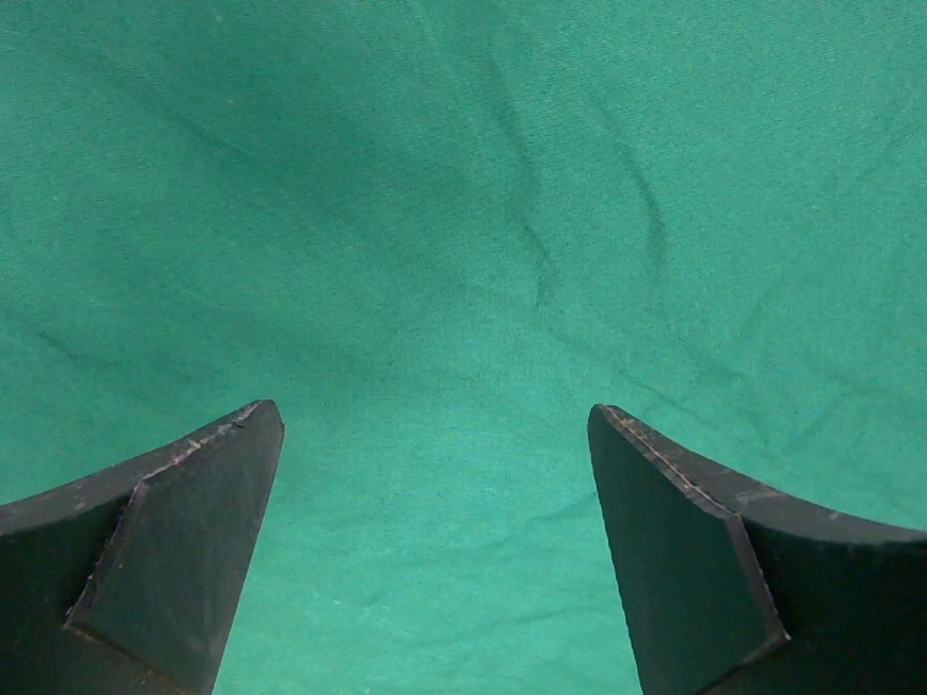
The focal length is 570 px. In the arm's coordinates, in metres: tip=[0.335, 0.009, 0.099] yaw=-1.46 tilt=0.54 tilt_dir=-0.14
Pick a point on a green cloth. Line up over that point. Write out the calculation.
Green cloth: pixel (436, 225)
Where the gripper would land: (409, 320)
Error right in the picture ≈ 0.011 m
Error up in the picture ≈ 0.037 m
Picture right, in the arm's axes = (cos(yaw), sin(yaw)) = (cos(-1.46), sin(-1.46)) = (0.111, -0.994)
Picture up, in the arm's axes = (-sin(yaw), cos(yaw)) = (0.994, 0.111)
Move = error right × picture right + error up × picture up = 0.011 × (0.111, -0.994) + 0.037 × (0.994, 0.111) = (0.038, -0.007) m
New position = tip + move = (0.335, 0.009) + (0.038, -0.007) = (0.373, 0.002) m
Distance to move = √(0.038² + (-0.007)²) = 0.039 m
Lined up to begin with (within 0.02 m)? 0.039 ≥ 0.02, so no
